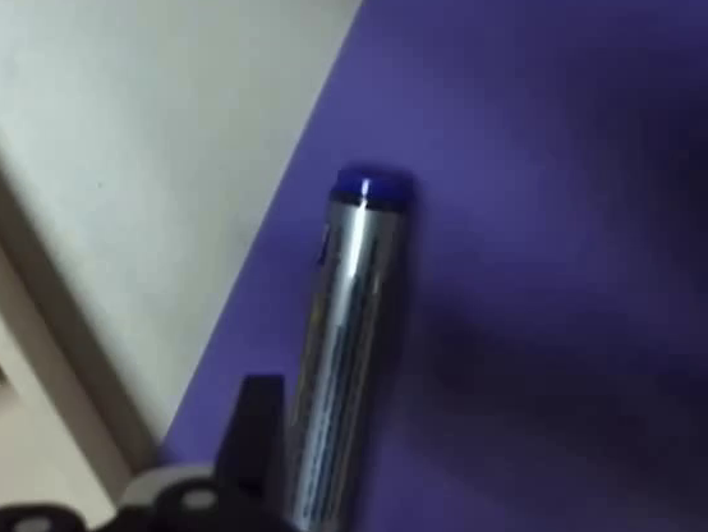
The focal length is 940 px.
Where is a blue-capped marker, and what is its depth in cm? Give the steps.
Pixel: (369, 198)
Edge pixels: (305, 345), (374, 357)
Apparent size = sqrt((374 - 305)^2 + (357 - 345)^2) = 70 px
Physical size ≈ 1.7 cm
Distance = focal length * physical size / apparent size = 940 * 1.7 / 70 = 22.8 cm
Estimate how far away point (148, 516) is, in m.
0.113
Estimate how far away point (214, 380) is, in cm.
23.6
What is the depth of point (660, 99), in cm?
23.2
